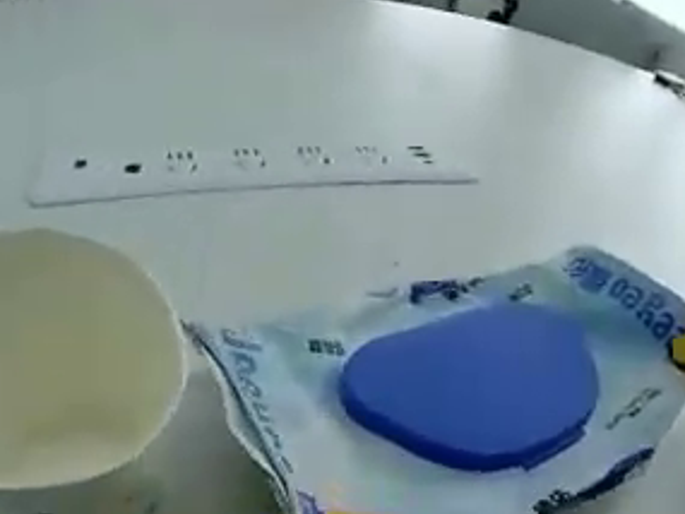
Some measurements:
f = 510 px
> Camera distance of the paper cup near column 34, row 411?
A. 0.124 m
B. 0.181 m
A.
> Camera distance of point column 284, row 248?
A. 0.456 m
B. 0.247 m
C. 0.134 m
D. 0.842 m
B.
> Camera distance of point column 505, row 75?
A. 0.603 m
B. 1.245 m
A.
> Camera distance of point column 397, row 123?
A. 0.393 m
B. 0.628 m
A.
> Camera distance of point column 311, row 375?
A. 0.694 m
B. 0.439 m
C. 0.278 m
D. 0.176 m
D.
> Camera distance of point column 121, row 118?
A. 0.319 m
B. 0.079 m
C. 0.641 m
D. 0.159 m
A.
